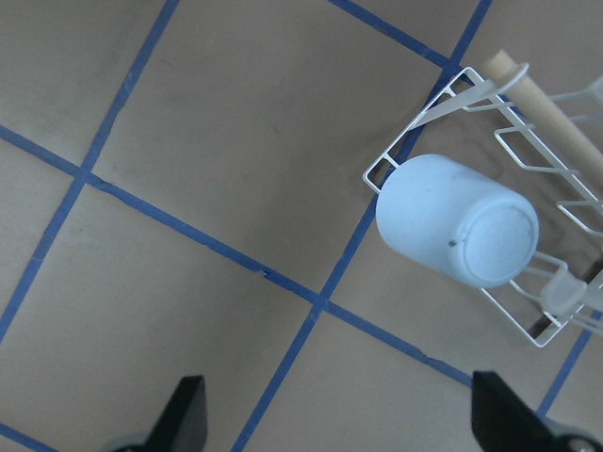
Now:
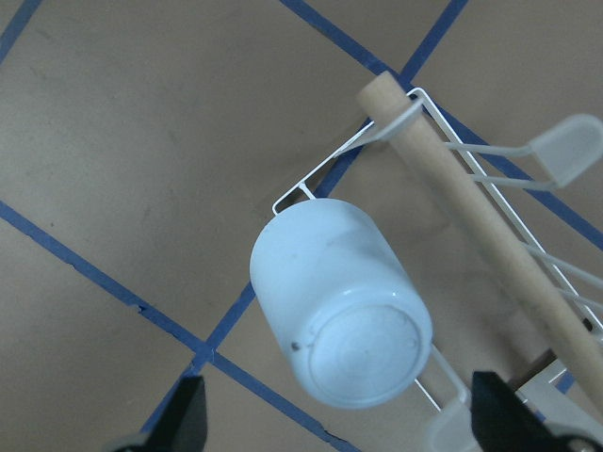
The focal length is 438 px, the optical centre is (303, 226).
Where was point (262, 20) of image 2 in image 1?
[337, 30]
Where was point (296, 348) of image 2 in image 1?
[453, 244]
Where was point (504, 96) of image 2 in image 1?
[533, 66]
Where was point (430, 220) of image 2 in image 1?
[487, 172]
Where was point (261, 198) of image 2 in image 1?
[352, 170]
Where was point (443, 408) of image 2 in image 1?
[517, 322]
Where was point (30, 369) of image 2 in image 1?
[180, 336]
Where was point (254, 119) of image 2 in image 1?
[340, 108]
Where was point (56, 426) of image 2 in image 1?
[205, 380]
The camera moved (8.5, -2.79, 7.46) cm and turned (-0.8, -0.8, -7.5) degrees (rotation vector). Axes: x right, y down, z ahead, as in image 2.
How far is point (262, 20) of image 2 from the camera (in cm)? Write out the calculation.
Same point in image 1: (337, 30)
Lens distortion: small
Without the rotation = (337, 30) rotated by (0.8, 0.8, 7.5) degrees = (369, 29)
Disparity in x = 369 - 262 = 107 px
Pixels from centre = 369 - 303 = 66 px
Depth = (focal length * move right - pixels from centre * move ahead) / disparity = (438 * 8.5 - 66 * 7.46) / 107 = (3723 - 492.36) / 107 = 3230.64 / 107 = 30.2 cm
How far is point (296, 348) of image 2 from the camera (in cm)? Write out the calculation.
Same point in image 1: (453, 244)
Lens distortion: small
Without the rotation = (453, 244) rotated by (0.8, 0.8, 7.5) degrees = (456, 258)
Disparity in x = 456 - 296 = 160 px
Pixels from centre = 456 - 303 = 153 px
Depth = (focal length * move right - pixels from centre * move ahead) / disparity = (438 * 8.5 - 153 * 7.46) / 160 = (3723 - 1141.38) / 160 = 2581.62 / 160 = 16.1 cm
